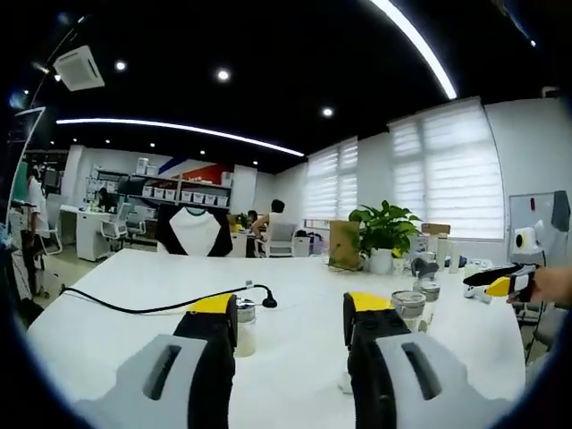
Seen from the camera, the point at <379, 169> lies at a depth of 9 feet.
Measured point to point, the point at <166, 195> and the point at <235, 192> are 6 feet apart.
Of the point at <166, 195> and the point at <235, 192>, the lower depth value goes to the point at <166, 195>.
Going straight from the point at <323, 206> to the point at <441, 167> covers 8 feet.
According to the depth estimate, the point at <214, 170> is 16 feet from the camera.
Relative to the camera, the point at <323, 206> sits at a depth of 13 feet.
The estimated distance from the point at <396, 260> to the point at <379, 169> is 8 feet.
